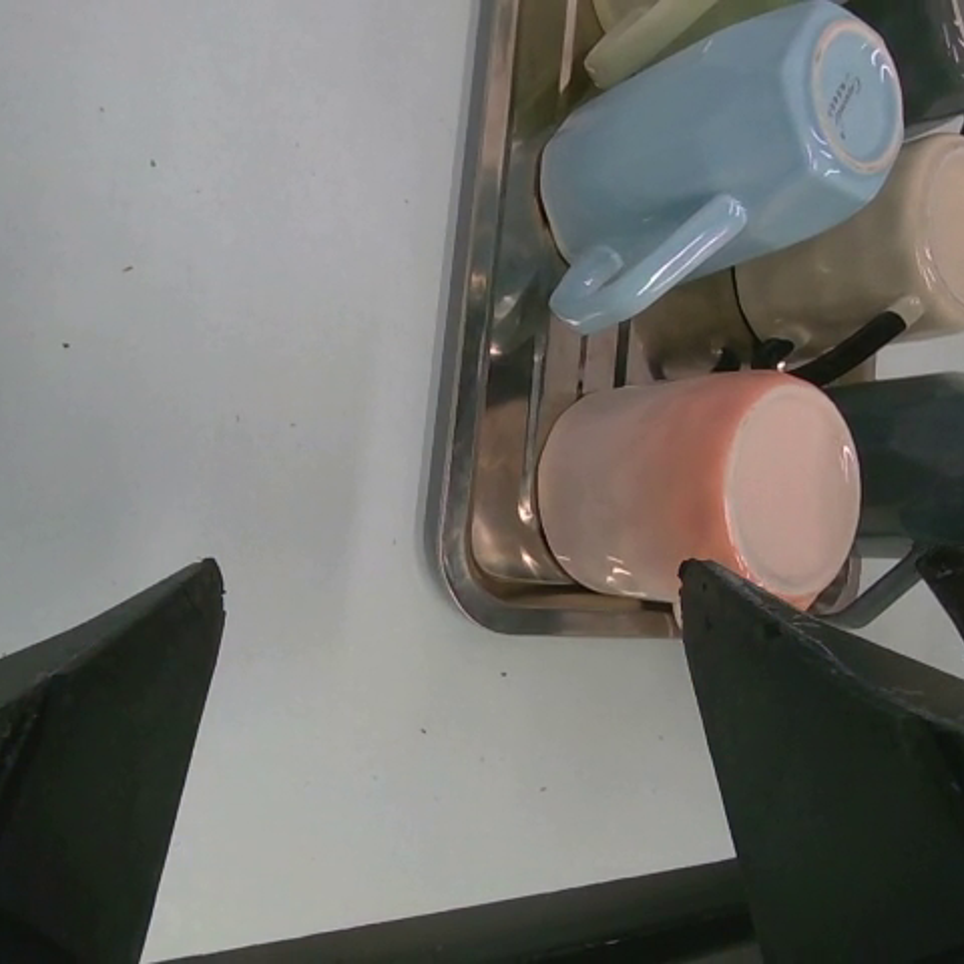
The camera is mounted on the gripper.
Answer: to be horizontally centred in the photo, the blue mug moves left.
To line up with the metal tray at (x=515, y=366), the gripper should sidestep right.
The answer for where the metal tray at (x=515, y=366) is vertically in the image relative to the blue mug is down.
